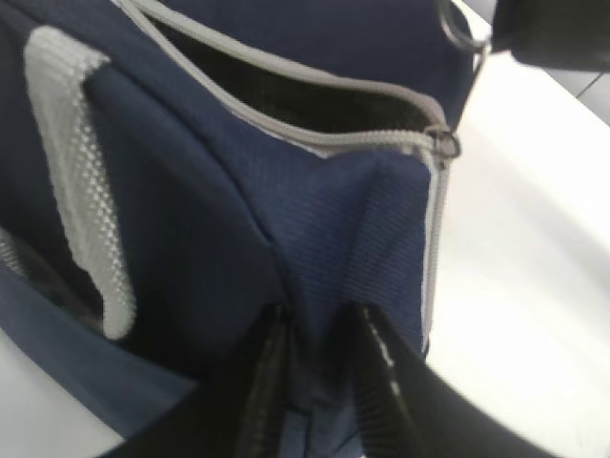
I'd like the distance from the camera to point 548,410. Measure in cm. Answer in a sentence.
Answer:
Seen from the camera, point 548,410 lies at a depth of 33 centimetres.
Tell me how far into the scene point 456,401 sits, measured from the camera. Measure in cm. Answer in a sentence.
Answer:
Looking through the camera, point 456,401 is about 8 centimetres away.
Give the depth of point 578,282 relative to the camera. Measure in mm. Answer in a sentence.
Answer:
Along the camera's viewing axis, point 578,282 is 403 millimetres out.
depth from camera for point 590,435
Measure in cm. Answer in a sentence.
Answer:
In this image, the depth of point 590,435 is roughly 33 centimetres.
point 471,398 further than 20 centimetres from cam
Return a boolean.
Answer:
True
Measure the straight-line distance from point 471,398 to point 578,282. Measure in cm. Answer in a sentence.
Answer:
A string stretched from point 471,398 to point 578,282 would measure 16 centimetres.
